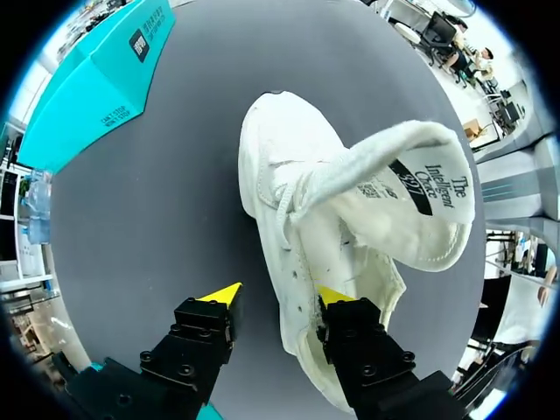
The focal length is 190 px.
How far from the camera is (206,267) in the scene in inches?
7.06

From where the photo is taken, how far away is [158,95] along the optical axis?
0.618 feet

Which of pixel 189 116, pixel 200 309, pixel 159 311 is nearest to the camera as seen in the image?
pixel 200 309

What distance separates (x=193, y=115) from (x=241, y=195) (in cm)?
13.0

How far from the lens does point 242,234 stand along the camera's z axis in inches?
7.28

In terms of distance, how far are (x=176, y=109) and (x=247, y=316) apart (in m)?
0.270

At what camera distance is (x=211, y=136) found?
190 mm

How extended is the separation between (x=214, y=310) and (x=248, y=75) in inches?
10.53

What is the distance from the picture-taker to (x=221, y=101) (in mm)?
194

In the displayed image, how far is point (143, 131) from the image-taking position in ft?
0.601

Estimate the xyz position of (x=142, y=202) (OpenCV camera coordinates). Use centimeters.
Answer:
(-16.3, -1.5, 17.8)

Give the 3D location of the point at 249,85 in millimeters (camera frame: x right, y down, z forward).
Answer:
(-38, -170, 198)

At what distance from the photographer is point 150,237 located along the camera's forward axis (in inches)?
6.92

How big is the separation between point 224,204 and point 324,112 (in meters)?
0.164

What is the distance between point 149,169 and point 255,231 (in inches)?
6.00

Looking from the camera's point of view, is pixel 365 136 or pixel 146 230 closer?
pixel 146 230

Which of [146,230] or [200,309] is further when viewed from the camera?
[146,230]

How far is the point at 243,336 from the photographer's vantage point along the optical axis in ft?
0.576

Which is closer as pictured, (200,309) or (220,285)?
(200,309)

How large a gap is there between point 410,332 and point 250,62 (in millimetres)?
483

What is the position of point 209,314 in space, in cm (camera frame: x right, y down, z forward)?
(-3.2, 4.7, 7.4)

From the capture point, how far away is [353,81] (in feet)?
0.695

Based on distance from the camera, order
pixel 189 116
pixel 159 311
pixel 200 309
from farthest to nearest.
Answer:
pixel 189 116 > pixel 159 311 > pixel 200 309
